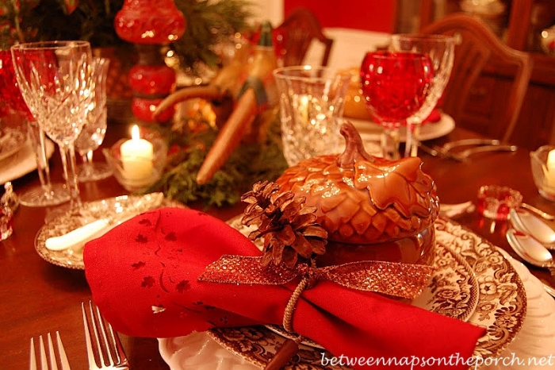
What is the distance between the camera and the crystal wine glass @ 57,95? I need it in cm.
Around 74.3 cm.
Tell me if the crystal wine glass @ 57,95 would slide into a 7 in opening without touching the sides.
Yes
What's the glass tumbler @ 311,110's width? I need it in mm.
Around 71 mm, I'd say.
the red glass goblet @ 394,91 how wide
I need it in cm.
roughly 7.4 cm
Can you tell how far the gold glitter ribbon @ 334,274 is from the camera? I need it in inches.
Somewhere near 21.2 in.
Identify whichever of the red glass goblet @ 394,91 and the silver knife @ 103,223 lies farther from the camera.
It would be the red glass goblet.
